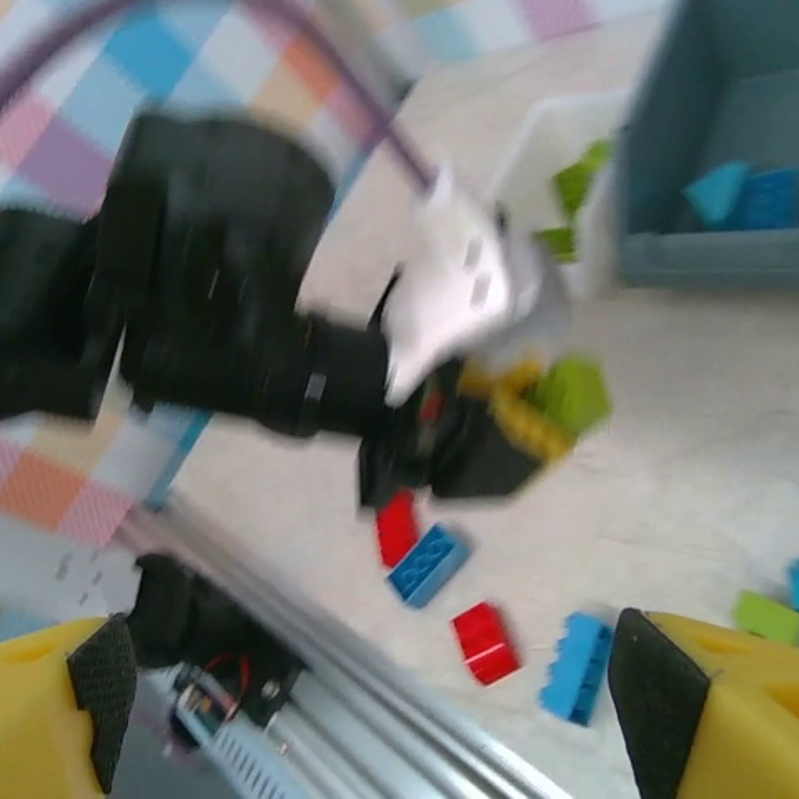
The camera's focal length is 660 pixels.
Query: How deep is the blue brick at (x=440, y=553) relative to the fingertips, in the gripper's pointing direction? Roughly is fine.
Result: Around 34 centimeters
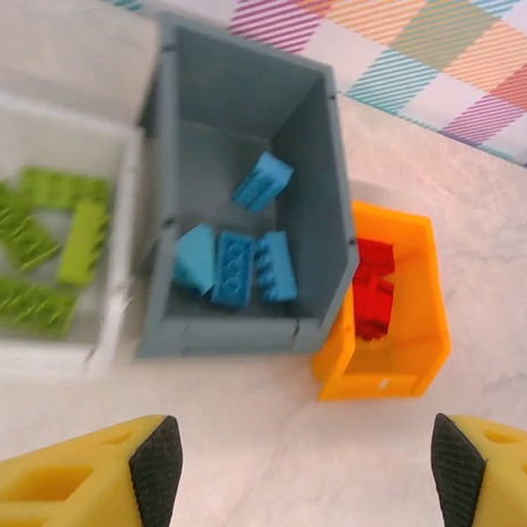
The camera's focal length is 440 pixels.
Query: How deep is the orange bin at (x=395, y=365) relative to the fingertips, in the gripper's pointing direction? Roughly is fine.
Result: Around 31 centimeters
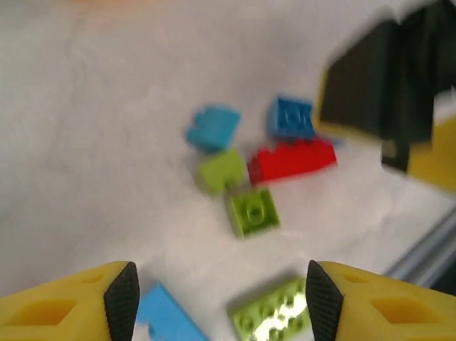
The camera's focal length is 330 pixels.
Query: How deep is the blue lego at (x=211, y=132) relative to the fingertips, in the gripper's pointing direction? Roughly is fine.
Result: Around 16 centimeters
